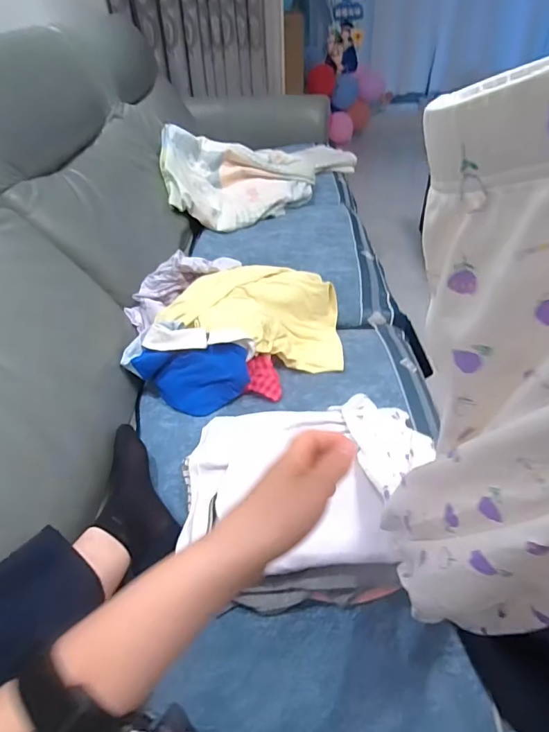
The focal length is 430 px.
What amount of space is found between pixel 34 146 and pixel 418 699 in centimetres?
116.6

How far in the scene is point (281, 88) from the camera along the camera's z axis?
2.209m

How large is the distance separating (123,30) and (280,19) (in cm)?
74.2

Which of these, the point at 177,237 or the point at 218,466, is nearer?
the point at 218,466

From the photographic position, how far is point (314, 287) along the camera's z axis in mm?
900

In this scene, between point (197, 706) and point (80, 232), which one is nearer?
point (197, 706)

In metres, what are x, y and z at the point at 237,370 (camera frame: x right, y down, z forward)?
(-0.066, 0.008, 0.764)

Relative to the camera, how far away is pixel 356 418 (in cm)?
62.3

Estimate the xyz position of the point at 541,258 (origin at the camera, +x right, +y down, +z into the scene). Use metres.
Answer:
(0.089, -0.036, 0.145)

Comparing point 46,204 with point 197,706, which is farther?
point 46,204

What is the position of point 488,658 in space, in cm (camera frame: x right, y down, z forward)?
(23.3, 31.9, 47.1)

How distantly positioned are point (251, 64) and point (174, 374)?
1.924 meters

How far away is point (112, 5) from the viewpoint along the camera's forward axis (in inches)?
71.82

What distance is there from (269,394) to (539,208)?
651 mm

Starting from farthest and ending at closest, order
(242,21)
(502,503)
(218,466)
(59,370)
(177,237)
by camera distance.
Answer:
(242,21) → (177,237) → (59,370) → (218,466) → (502,503)

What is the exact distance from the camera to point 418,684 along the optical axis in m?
0.455

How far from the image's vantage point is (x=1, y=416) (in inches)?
21.61

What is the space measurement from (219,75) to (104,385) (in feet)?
6.323

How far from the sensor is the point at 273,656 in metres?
0.484

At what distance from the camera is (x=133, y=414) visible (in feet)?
2.585

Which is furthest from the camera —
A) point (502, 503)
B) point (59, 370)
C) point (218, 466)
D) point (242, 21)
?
point (242, 21)

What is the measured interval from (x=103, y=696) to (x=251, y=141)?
240.3cm

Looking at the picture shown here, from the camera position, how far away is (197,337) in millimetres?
771
